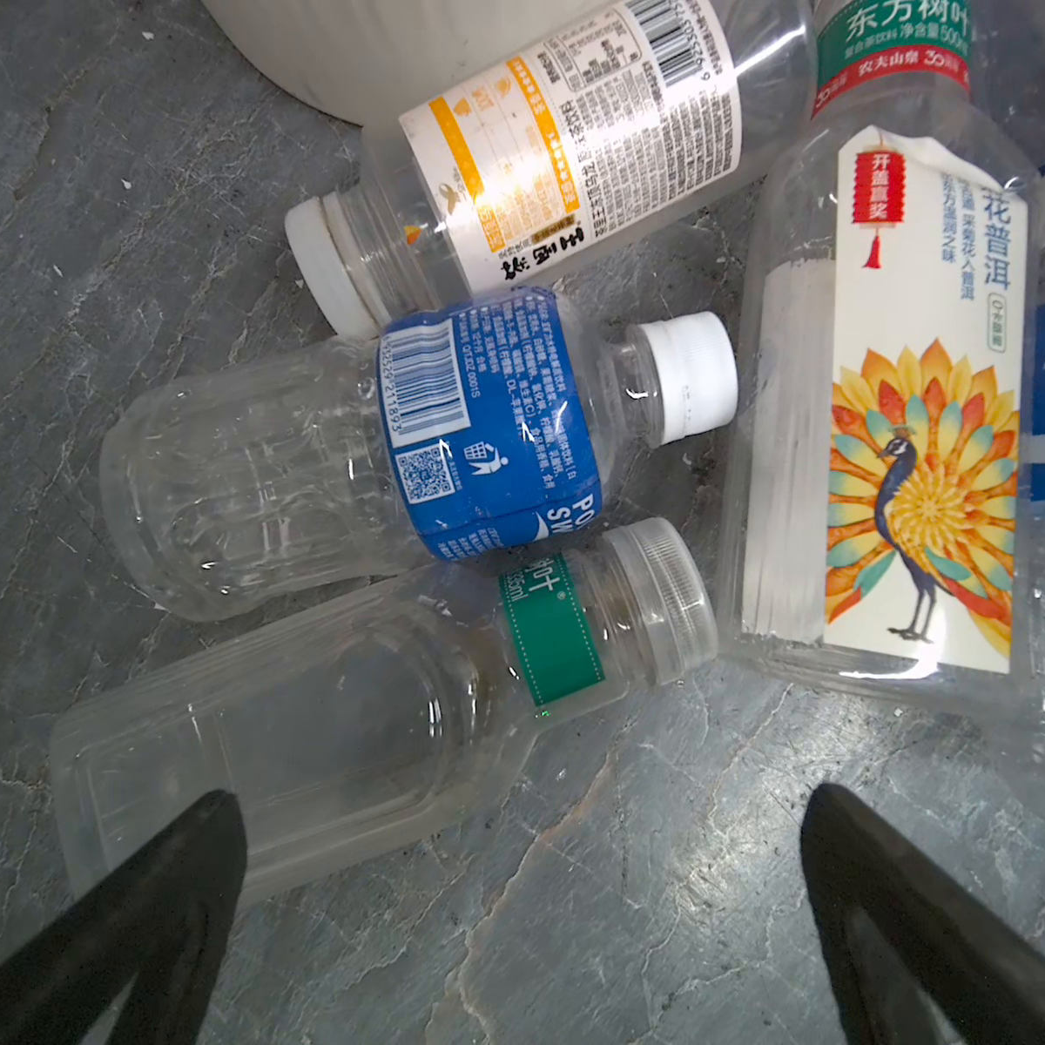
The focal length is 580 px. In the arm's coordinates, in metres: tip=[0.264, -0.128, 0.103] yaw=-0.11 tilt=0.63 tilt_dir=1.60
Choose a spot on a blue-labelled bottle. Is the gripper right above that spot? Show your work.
Blue-labelled bottle: at (342, 459)
Spot straight below the gripper: (540, 749)
Error right in the image ~ -0.045 m
Error up in the image ~ 0.065 m
Image right, in the arm's axes = (cos(yaw), sin(yaw)) = (cos(-0.11), sin(-0.11)) = (0.994, -0.110)
Image up, in the arm's axes = (-sin(yaw), cos(yaw)) = (0.110, 0.994)
Move = error right * image right + error up * image up = -0.045 * (0.994, -0.110) + 0.065 * (0.110, 0.994) = (-0.038, 0.070) m
Target = tip + move = (0.264, -0.128) + (-0.038, 0.070) = (0.226, -0.058) m
Length of the move = sqrt((-0.038)**2 + 0.070**2) = 0.080 m
Lined up (within 0.02 m)? 0.080 >= 0.02, so no
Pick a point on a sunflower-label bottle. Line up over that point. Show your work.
Sunflower-label bottle: at (870, 553)
Spot straight below the gripper: (540, 749)
Error right in the image ~ 0.071 m
Error up in the image ~ 0.043 m
Image right, in the arm's axes = (cos(yaw), sin(yaw)) = (cos(-0.11), sin(-0.11)) = (0.994, -0.110)
Image up, in the arm's axes = (-sin(yaw), cos(yaw)) = (0.110, 0.994)
Move = error right * image right + error up * image up = 0.071 * (0.994, -0.110) + 0.043 * (0.110, 0.994) = (0.075, 0.035) m
Target = tip + move = (0.264, -0.128) + (0.075, 0.035) = (0.339, -0.093) m
Length of the move = sqrt(0.075**2 + 0.035**2) = 0.083 m
Lined up before moving (within 0.02 m)? 0.083 >= 0.02, so no
